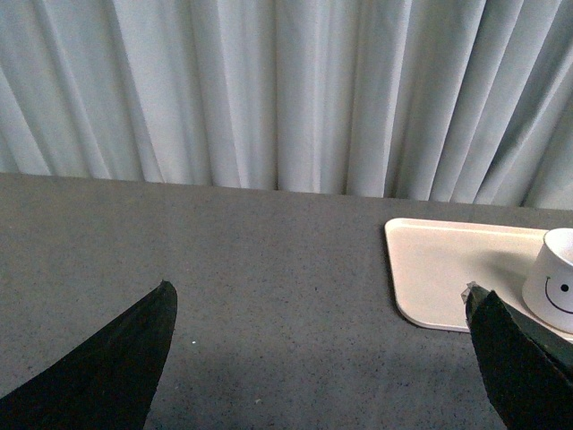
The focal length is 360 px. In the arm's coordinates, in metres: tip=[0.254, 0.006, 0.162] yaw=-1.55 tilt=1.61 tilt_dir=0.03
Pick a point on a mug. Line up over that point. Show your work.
Mug: at (548, 287)
Going straight down, the gripper lands: below the image
Error right in the image ≈ 0.277 m
Error up in the image ≈ 0.224 m
Image right, in the arm's axes = (cos(yaw), sin(yaw)) = (cos(-1.55), sin(-1.55)) = (0.021, -1.000)
Image up, in the arm's axes = (-sin(yaw), cos(yaw)) = (1.000, 0.021)
Move = error right × image right + error up × image up = 0.277 × (0.021, -1.000) + 0.224 × (1.000, 0.021) = (0.230, -0.272) m
Target = tip + move = (0.254, 0.006) + (0.230, -0.272) = (0.484, -0.266) m
Length of the move = √(0.230² + (-0.272)²) = 0.356 m
Lined up before the move (within 0.02 m)? 0.356 ≥ 0.02, so no
